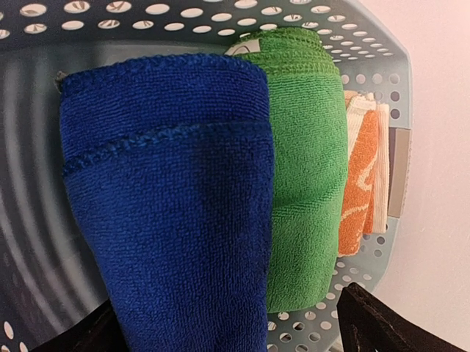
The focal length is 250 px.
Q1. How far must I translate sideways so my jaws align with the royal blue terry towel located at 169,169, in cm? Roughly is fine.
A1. Left by 2 cm.

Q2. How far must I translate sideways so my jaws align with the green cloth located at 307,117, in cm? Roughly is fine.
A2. Right by 3 cm.

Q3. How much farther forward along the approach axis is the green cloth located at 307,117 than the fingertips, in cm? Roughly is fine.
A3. About 5 cm.

